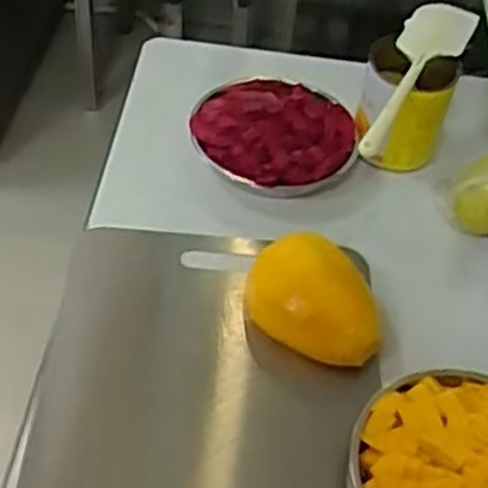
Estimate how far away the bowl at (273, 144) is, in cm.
87.3
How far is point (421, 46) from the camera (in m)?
0.808
